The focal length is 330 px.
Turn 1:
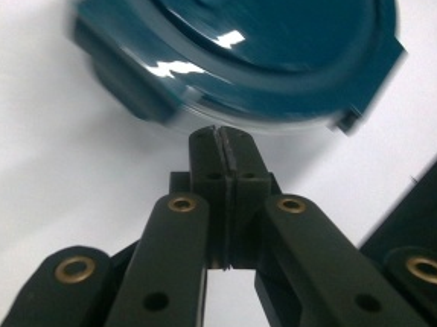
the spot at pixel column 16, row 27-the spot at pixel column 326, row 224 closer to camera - the spot at pixel column 326, row 224
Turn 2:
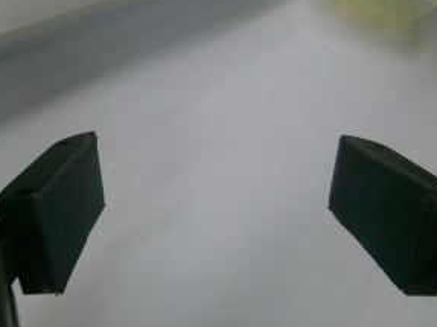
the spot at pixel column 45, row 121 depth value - 7 inches
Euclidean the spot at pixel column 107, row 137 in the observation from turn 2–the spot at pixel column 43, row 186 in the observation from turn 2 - 5 inches
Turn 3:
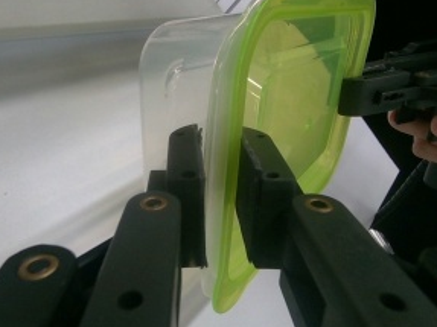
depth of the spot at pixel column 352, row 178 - 17 inches
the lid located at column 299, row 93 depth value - 8 inches
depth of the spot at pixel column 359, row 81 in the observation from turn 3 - 8 inches
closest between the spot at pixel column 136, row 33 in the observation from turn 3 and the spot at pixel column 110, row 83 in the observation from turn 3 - the spot at pixel column 110, row 83 in the observation from turn 3
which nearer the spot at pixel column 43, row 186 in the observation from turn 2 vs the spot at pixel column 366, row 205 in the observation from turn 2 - the spot at pixel column 43, row 186 in the observation from turn 2
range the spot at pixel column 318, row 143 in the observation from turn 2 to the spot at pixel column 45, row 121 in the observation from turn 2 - 7 inches
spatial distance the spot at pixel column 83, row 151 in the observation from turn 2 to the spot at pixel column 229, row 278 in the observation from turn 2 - 5 inches
